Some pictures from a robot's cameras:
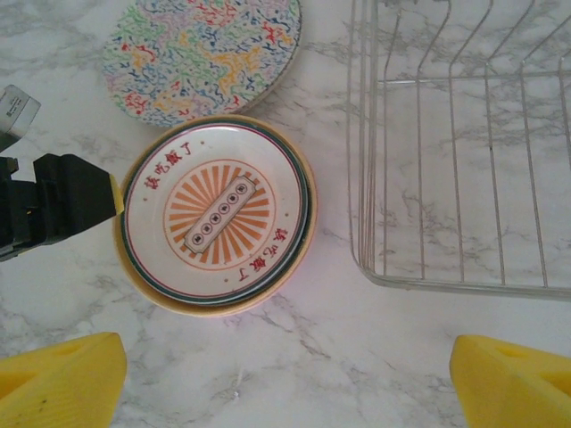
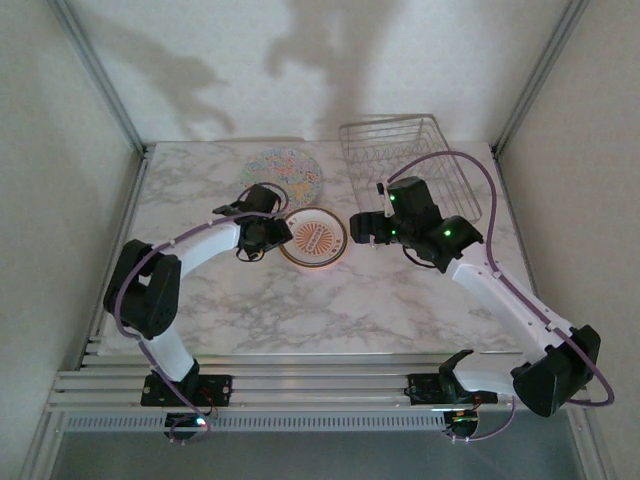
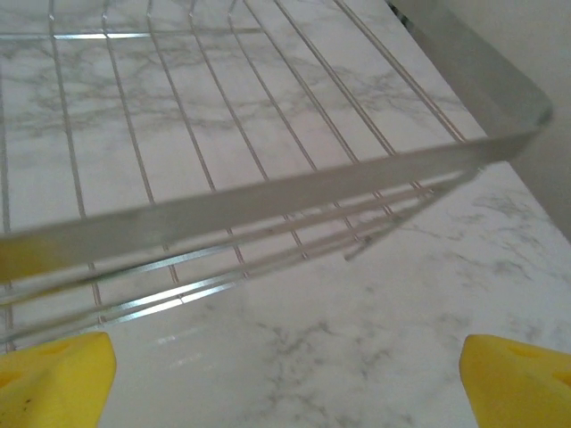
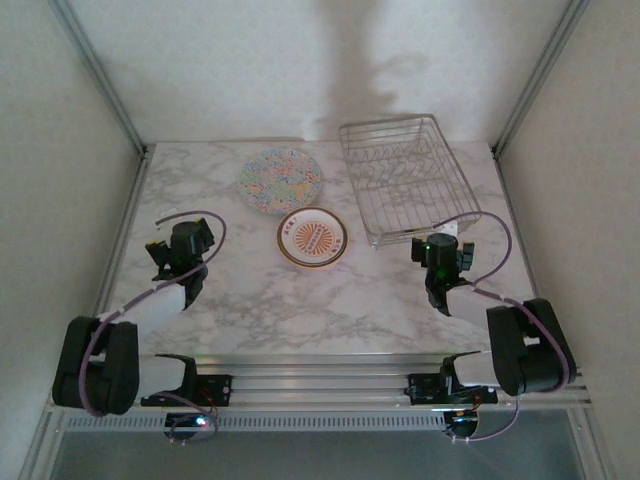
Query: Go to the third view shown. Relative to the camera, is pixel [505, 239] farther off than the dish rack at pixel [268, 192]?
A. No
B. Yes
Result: B. Yes
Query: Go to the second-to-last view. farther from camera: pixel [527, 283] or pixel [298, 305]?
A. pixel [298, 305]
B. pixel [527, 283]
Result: B. pixel [527, 283]
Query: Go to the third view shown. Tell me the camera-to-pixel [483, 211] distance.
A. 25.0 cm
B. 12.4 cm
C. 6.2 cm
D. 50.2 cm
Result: A. 25.0 cm
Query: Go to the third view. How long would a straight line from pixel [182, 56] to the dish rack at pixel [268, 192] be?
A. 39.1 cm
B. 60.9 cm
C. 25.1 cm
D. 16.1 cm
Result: C. 25.1 cm
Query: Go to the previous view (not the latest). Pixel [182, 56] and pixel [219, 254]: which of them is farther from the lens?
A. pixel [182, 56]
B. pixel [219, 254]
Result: A. pixel [182, 56]
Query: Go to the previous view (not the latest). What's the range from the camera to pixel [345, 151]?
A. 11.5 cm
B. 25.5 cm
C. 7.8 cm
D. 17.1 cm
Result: B. 25.5 cm
